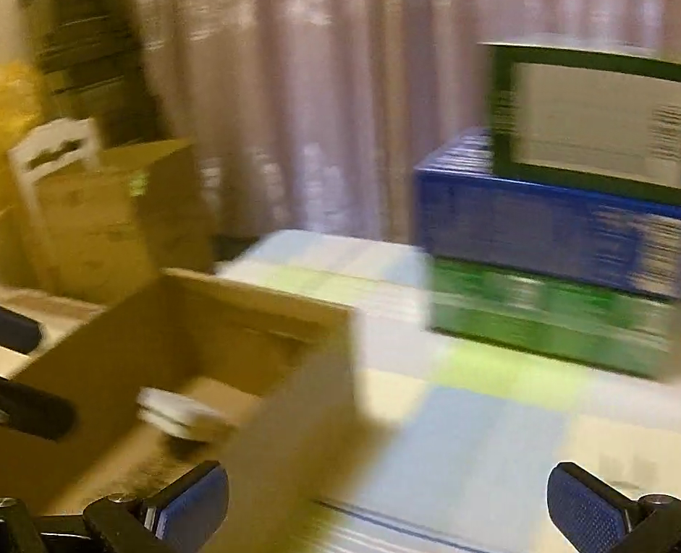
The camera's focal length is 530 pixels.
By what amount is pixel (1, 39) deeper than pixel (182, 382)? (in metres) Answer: 0.88 m.
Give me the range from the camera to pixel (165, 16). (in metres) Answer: 1.78 m.
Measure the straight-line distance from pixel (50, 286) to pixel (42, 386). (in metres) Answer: 1.21 m.
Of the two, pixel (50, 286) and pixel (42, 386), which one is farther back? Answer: Pixel (50, 286).
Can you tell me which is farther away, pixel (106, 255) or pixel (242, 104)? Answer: Pixel (242, 104).
